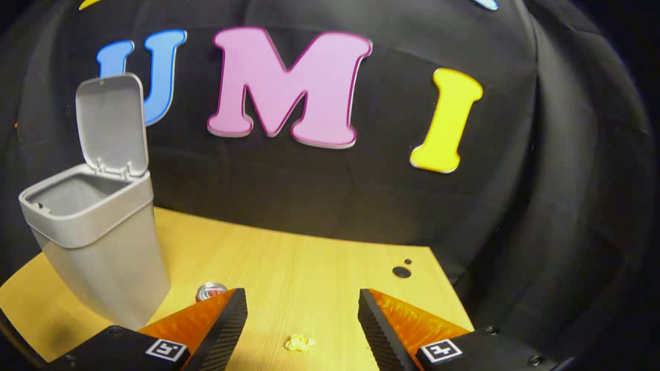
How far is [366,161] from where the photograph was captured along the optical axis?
25.32 inches

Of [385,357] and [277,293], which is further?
[277,293]

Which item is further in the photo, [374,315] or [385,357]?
[374,315]

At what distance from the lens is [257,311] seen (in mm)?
416

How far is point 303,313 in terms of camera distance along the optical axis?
44.3 centimetres

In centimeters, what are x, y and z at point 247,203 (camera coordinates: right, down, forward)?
(-24.5, 6.2, 68.5)

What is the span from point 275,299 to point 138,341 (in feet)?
1.556

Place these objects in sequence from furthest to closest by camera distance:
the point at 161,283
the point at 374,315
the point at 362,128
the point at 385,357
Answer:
the point at 362,128, the point at 161,283, the point at 374,315, the point at 385,357

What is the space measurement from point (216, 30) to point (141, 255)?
1.992 ft

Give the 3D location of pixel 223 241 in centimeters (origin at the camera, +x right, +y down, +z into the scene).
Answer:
(-30.3, 18.5, 62.0)

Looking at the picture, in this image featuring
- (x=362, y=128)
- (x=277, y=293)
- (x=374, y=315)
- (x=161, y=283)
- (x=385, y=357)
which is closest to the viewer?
(x=385, y=357)

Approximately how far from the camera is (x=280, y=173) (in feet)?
2.105

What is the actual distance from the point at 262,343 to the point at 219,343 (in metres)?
0.370

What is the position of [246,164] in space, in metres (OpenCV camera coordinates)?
(-0.226, -0.067, 0.621)

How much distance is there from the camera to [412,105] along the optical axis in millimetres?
573

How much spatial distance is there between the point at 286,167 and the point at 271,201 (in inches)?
5.27

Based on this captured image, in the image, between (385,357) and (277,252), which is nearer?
(385,357)

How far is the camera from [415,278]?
63.9 centimetres

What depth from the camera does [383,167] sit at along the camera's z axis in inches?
25.81

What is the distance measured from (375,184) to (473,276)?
0.731 metres

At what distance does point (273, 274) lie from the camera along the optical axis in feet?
1.796

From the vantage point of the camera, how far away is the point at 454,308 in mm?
524

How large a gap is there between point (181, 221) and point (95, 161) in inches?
15.49
